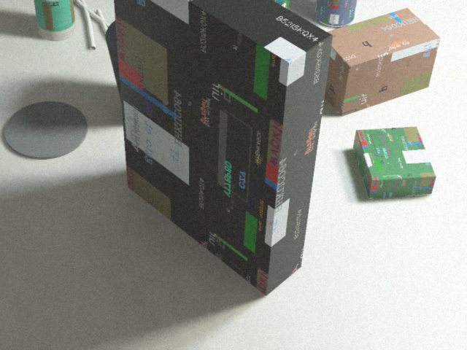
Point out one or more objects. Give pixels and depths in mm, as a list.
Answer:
- box [393,162]: 993 mm

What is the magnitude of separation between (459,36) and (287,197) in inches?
19.87

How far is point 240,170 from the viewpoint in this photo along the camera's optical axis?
0.814m

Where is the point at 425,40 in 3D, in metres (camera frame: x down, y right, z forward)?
(-0.157, 0.224, 1.067)

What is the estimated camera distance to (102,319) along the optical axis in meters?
0.873

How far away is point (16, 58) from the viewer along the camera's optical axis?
1141 mm

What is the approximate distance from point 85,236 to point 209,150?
0.191 metres

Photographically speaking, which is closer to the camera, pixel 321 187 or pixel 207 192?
pixel 207 192

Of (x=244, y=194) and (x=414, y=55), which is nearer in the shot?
(x=244, y=194)

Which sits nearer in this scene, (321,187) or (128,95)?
(128,95)

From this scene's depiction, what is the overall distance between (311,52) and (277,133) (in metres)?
0.076

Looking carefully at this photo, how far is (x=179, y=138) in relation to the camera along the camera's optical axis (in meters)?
0.860

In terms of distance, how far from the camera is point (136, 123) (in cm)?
90.7

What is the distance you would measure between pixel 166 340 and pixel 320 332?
0.147 metres

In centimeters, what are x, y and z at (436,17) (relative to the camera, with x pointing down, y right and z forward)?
(-21.2, 27.4, 123.0)

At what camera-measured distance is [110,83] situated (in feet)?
3.654

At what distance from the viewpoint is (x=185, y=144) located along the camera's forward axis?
85.8cm

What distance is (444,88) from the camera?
1128mm
